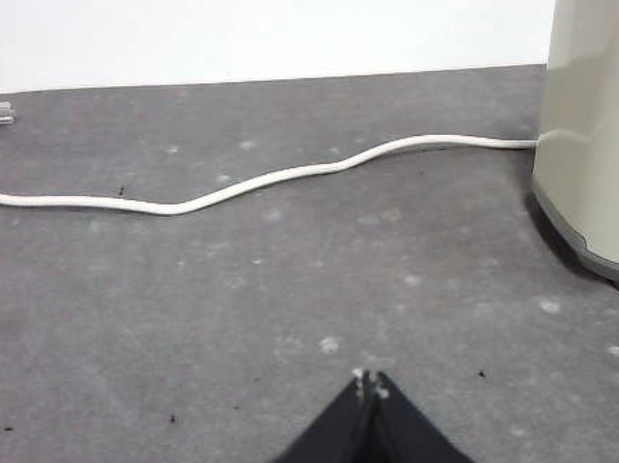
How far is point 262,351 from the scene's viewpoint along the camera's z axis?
32.4 centimetres

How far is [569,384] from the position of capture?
284mm

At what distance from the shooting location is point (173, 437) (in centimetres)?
27.8

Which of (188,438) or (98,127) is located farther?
(98,127)

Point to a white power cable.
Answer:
(237,189)

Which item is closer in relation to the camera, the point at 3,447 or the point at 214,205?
the point at 3,447

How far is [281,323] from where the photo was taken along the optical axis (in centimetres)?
34.3

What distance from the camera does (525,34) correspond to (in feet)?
2.453

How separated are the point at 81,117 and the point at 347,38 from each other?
0.993ft

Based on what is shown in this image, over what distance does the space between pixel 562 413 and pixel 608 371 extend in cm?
3.9

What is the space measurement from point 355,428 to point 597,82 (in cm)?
27.4

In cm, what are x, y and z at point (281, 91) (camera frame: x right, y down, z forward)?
(-3.0, -15.4, 70.8)

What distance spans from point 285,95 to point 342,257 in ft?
1.116

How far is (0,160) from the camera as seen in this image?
0.581m

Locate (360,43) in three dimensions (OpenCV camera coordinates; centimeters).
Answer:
(6.1, -21.9, 74.9)

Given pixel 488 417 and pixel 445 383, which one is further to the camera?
pixel 445 383

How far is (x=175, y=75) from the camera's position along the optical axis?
0.763m

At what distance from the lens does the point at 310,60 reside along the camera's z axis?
75.7cm
